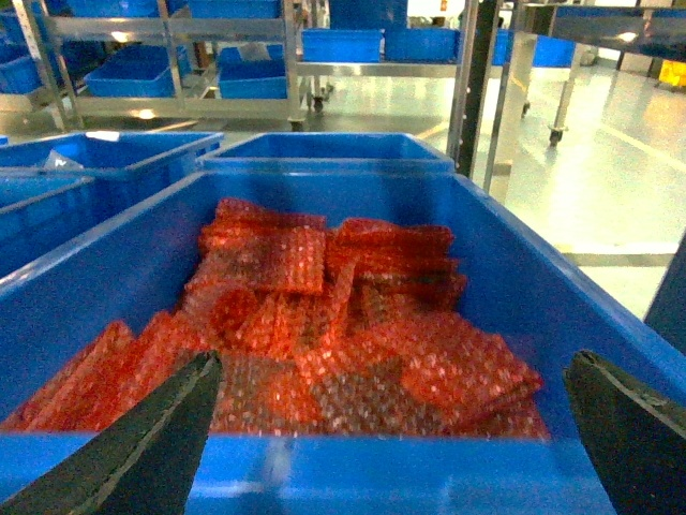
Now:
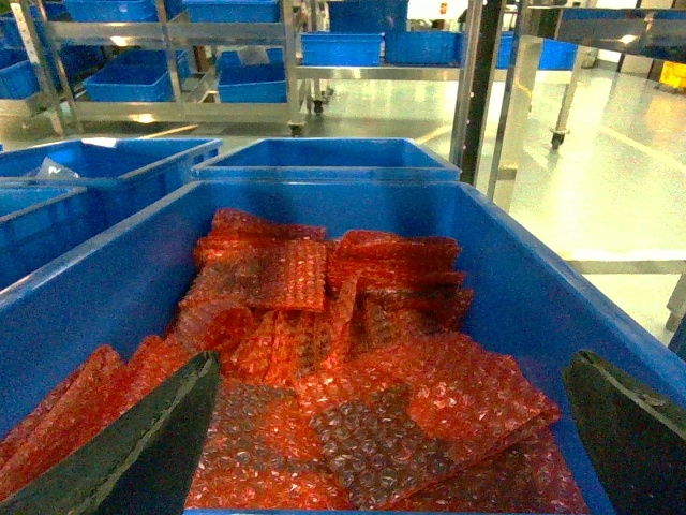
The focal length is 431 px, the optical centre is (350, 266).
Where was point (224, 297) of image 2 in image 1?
[228, 281]
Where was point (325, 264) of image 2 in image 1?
[324, 251]
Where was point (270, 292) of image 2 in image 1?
[272, 276]
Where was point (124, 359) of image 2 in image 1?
[136, 333]
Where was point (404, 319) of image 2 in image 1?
[400, 302]
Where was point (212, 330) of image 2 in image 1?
[217, 310]
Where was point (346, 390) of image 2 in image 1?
[344, 362]
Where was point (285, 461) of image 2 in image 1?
[287, 422]
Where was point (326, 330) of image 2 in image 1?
[325, 312]
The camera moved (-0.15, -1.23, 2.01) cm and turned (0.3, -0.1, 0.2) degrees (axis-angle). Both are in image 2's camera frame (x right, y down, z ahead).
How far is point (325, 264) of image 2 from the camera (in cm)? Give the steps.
Same point in image 1: (324, 251)
Lens distortion: small
Corrected for the turn = (324, 251) rotated by (-0.3, 0.1, -0.2) degrees = (325, 253)
Disparity in y = 253 - 264 = -11 px
Pixels from centre = 253 - 266 = -13 px
Depth = (focal length * move down - pixels from centre * move ahead) / disparity = (431 * (-1.23) - (-13) * 2.01) / (-11) = (-530.13 - (-26.13)) / (-11) = -504 / (-11) = 45.8 cm
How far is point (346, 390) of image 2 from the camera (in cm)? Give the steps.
Same point in image 1: (344, 362)
Lens distortion: small
Corrected for the turn = (344, 362) rotated by (-0.3, 0.1, -0.2) degrees = (345, 364)
Disparity in y = 364 - 390 = -26 px
Pixels from centre = 364 - 266 = 98 px
Depth = (focal length * move down - pixels from centre * move ahead) / disparity = (431 * (-1.23) - 98 * 2.01) / (-26) = (-530.13 - 196.98) / (-26) = -727.11 / (-26) = 28.0 cm
